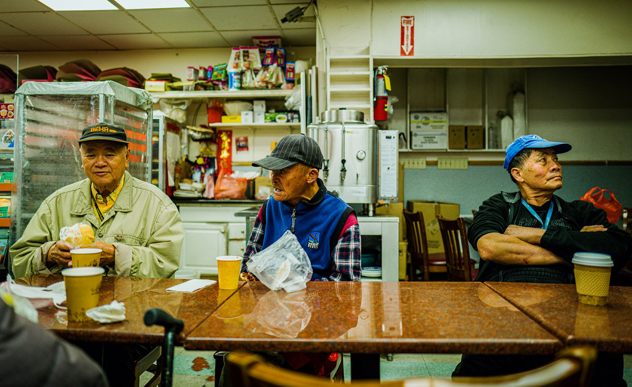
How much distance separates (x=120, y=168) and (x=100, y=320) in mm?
1258

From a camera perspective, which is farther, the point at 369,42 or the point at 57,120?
the point at 369,42

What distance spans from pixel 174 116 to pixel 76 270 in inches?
184

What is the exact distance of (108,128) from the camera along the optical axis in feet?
6.86

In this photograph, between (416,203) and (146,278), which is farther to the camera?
(416,203)

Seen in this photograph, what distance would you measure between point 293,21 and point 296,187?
10.3ft

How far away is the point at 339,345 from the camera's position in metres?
0.96

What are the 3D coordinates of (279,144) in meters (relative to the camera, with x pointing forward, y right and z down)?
(1.93, -0.18, -0.24)

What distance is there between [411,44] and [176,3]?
101 inches

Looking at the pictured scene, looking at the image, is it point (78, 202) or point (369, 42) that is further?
point (369, 42)

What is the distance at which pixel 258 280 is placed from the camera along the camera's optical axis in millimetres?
1673

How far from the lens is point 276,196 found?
6.21 feet

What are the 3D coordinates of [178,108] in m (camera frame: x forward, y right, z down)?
(5.42, -1.88, -1.15)

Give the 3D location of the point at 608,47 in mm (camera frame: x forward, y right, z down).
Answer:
(4121, 3032, -1508)

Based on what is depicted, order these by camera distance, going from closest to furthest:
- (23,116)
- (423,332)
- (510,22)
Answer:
(423,332) < (23,116) < (510,22)

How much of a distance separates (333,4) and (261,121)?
1.76 m

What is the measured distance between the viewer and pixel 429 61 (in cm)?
434

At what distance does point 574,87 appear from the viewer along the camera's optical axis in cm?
543

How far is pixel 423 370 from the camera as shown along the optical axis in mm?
2686

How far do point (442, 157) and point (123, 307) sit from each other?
5008 millimetres

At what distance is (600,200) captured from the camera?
9.32 feet

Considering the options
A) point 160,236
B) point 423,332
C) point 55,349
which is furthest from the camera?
point 160,236

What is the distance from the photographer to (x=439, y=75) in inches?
219
